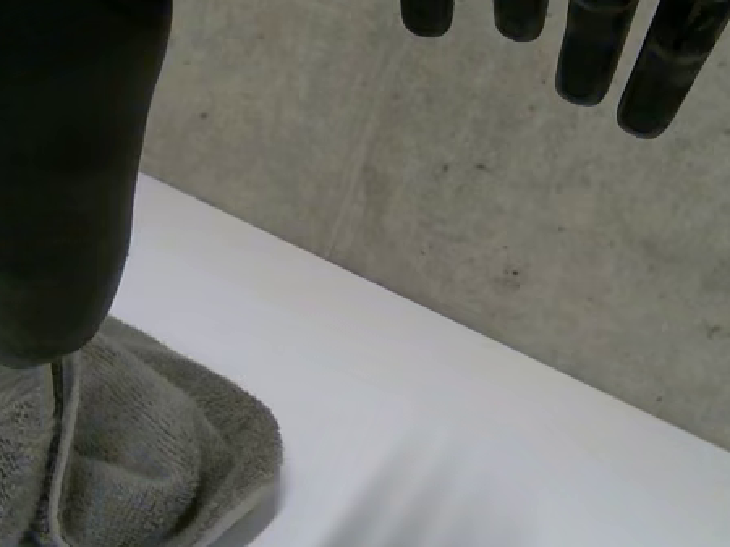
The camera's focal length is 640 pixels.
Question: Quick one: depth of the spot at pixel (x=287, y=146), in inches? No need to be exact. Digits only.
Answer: 30

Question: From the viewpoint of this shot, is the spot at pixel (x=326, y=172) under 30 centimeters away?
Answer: nope

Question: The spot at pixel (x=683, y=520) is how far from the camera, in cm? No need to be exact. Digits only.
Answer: 48

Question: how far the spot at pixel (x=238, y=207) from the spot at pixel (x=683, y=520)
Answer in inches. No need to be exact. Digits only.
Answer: 23

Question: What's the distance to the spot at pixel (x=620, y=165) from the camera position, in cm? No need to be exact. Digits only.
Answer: 61

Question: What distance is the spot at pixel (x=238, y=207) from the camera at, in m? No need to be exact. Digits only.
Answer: 0.79

